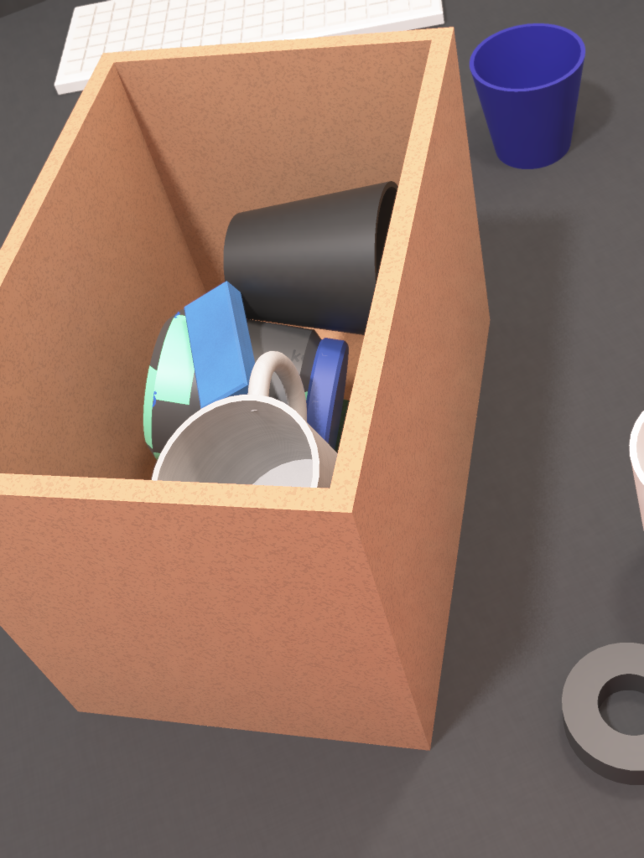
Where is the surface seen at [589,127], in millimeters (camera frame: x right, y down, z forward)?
(203, -230, 834)

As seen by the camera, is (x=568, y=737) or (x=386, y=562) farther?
(x=568, y=737)

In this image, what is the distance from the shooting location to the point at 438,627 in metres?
0.574

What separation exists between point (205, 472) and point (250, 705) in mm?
122

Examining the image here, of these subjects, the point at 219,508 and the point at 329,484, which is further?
the point at 329,484

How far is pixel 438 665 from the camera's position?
1.886 feet

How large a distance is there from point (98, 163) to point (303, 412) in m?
0.181

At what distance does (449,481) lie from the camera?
1.950ft

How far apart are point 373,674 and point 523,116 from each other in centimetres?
44.7

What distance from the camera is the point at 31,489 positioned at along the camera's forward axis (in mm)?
428

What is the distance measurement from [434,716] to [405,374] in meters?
0.200

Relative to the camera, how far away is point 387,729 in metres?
0.547

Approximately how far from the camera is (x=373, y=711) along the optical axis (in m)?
0.533

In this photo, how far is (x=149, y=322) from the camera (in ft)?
2.185

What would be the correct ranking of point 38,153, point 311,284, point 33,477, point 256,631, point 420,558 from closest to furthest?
point 33,477
point 256,631
point 420,558
point 311,284
point 38,153

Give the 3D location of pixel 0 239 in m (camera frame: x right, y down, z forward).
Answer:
(-0.264, -0.156, 0.899)

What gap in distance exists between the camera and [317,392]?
57.3 cm
